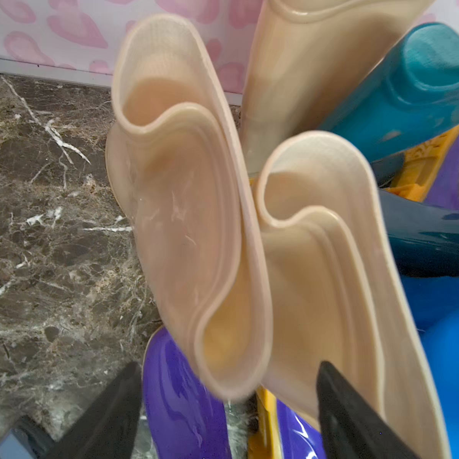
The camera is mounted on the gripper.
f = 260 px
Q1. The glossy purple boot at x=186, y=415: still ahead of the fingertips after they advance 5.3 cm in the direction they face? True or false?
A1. true

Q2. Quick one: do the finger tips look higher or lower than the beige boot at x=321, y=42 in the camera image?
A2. The finger tips are lower in the camera image.

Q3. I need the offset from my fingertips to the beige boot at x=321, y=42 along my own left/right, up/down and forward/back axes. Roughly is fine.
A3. 6 cm right, 11 cm up and 14 cm forward to reach the beige boot at x=321, y=42.

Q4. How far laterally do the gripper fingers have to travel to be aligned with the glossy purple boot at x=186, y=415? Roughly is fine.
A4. 4 cm left, roughly.

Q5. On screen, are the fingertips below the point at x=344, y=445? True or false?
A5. False.

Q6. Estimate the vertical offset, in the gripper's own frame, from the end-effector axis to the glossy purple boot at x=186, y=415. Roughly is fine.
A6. Go 20 cm down.

